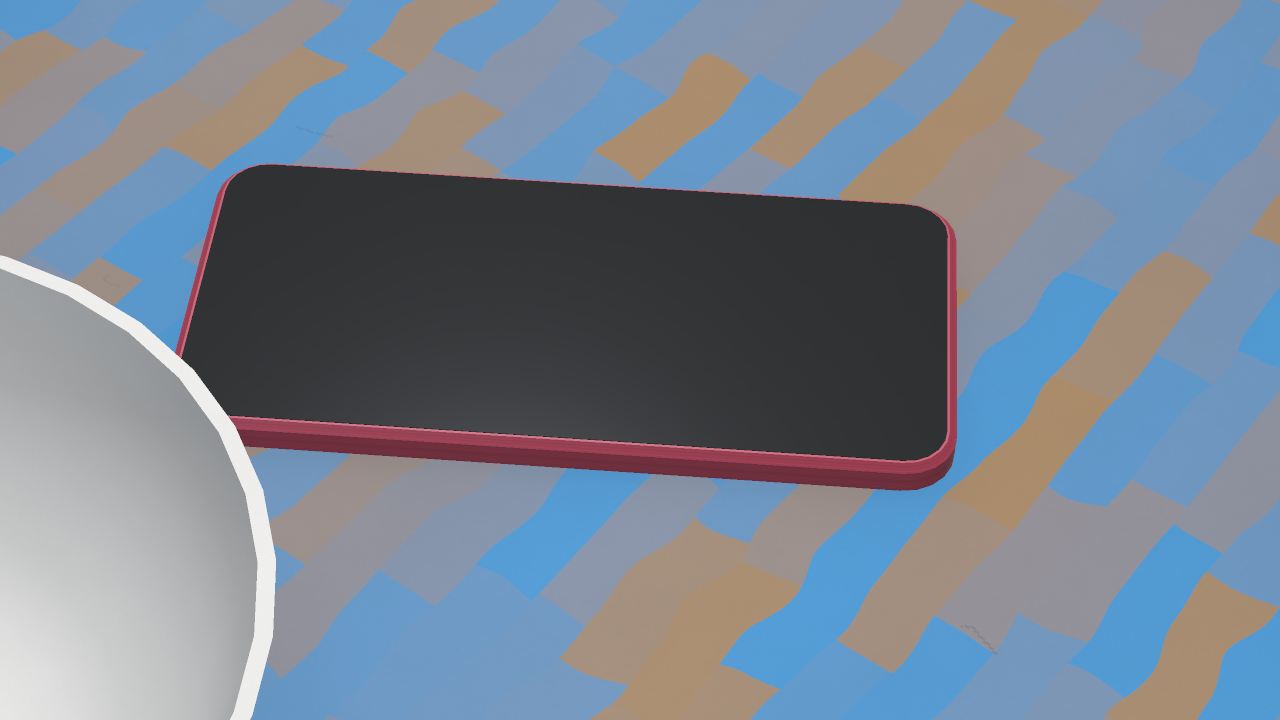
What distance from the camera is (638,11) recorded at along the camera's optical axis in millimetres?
620

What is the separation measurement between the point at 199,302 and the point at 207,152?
54 mm

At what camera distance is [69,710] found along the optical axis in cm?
47.7

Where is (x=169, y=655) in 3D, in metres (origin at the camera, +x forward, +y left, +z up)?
(0.465, 0.081, -0.051)

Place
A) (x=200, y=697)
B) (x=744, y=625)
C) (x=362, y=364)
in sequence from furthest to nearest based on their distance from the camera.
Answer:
(x=362, y=364) → (x=744, y=625) → (x=200, y=697)

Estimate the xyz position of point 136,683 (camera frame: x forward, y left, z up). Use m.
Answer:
(0.469, 0.087, -0.056)

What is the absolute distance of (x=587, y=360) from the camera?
1.752 ft

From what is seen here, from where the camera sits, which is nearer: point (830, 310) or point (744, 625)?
point (744, 625)

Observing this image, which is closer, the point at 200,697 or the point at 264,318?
the point at 200,697

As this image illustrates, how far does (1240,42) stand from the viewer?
61.5cm

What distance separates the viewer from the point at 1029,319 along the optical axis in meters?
0.56

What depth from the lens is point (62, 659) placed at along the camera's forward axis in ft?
1.58

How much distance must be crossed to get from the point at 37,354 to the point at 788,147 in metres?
0.18

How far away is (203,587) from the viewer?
1.518ft

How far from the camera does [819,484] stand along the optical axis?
1.711ft

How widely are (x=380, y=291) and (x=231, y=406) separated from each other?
0.04 meters

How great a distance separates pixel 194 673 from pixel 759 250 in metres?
0.16
